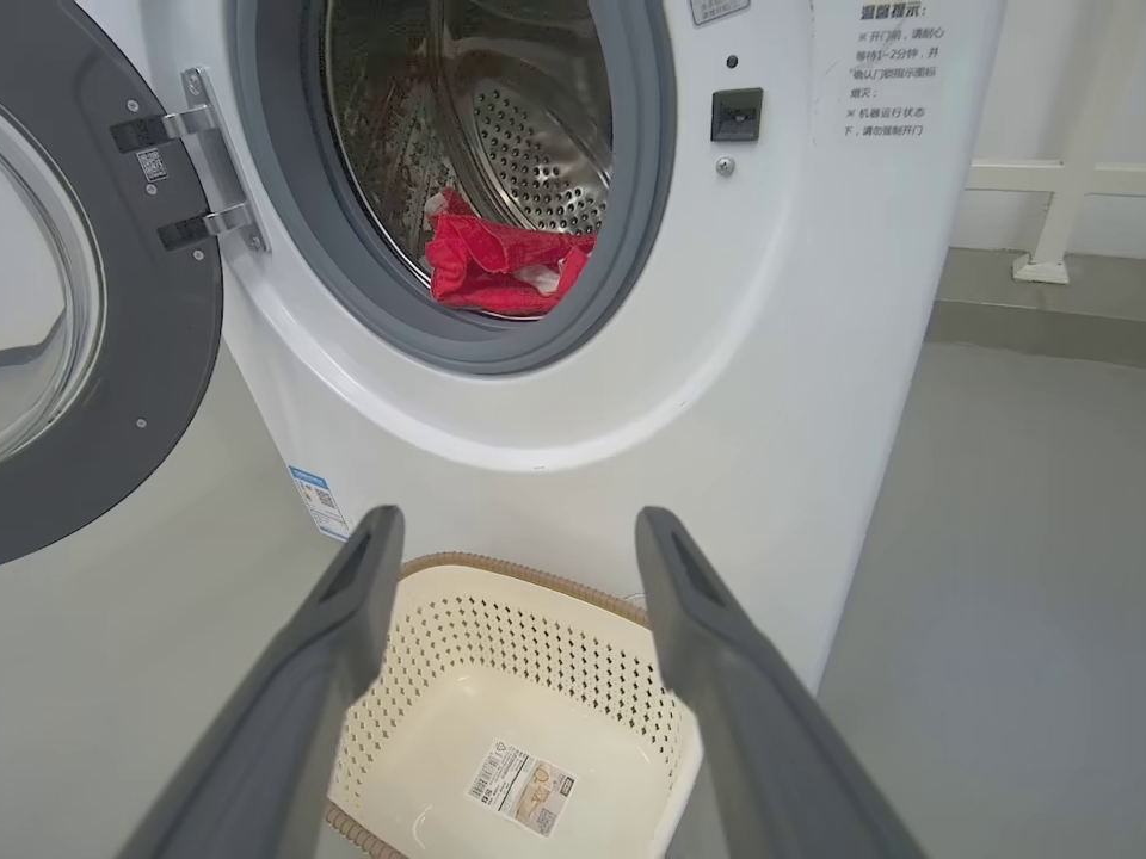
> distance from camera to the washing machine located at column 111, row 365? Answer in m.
0.44 m.
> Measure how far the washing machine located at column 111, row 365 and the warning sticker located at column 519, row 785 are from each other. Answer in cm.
About 45 cm apart.
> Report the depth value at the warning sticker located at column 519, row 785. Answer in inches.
Approximately 17 in.
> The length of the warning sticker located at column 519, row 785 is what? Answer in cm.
I'd say 7 cm.
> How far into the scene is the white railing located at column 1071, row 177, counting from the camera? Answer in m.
Looks like 0.70 m.
